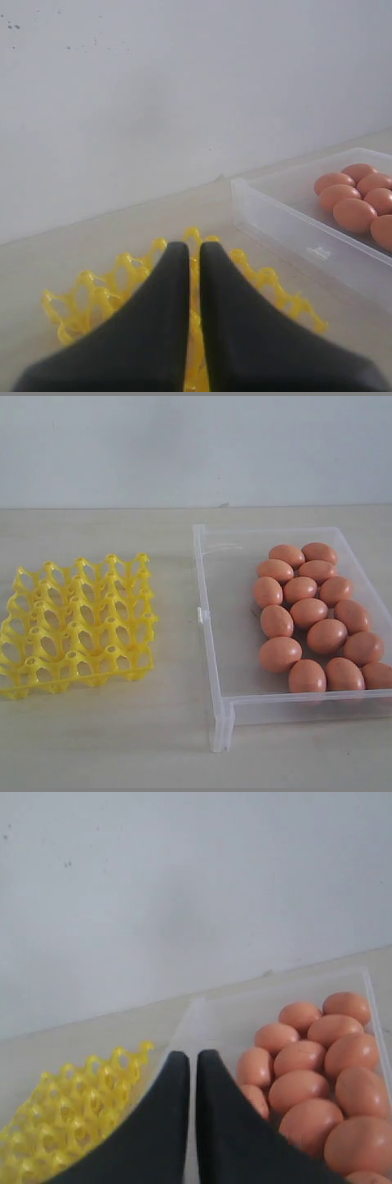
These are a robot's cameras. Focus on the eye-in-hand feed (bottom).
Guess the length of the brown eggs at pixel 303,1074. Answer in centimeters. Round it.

6 centimeters

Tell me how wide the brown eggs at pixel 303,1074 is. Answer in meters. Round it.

0.03 meters

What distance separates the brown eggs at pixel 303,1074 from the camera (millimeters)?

396 millimeters

